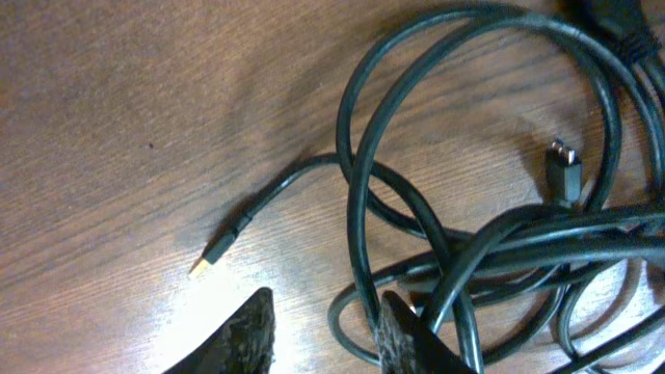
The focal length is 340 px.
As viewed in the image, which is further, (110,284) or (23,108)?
(110,284)

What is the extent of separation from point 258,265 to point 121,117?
99mm

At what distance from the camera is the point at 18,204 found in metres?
0.181

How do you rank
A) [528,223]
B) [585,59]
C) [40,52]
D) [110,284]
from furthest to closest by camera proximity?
[110,284], [40,52], [585,59], [528,223]

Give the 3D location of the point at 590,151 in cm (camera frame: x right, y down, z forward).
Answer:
(11.4, -1.6, 14.8)

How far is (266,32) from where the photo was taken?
0.464 feet

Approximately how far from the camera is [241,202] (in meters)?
0.170

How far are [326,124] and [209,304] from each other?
12.6 cm

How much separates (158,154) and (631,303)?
25.2cm

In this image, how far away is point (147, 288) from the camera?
0.637 ft

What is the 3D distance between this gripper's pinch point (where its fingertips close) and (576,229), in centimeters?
7.4

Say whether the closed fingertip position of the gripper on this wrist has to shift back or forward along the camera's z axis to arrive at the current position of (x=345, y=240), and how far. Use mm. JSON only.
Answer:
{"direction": "forward", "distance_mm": 78}

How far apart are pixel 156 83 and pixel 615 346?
10.13 inches

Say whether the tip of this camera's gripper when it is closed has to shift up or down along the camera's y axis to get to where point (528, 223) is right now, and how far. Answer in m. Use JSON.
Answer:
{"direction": "up", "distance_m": 0.023}

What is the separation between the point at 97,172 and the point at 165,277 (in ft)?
0.220

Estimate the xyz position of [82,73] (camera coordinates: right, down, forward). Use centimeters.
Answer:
(-11.5, -5.3, 15.3)

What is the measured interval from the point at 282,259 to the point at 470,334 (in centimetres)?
11.3

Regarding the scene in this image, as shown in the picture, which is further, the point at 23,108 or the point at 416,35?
the point at 23,108

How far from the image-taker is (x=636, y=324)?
16.9cm

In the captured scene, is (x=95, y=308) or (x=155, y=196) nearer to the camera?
(x=155, y=196)

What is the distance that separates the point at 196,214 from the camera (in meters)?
0.175

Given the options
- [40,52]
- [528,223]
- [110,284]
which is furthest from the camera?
[110,284]

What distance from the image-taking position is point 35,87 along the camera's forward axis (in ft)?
0.517

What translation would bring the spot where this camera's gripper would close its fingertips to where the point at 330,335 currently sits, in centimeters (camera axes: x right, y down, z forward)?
(0.0, 5.2, 10.0)

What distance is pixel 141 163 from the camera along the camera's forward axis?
0.547 ft

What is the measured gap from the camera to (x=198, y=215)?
0.573 ft

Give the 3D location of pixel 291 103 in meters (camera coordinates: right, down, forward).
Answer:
(-0.019, -0.038, 0.151)
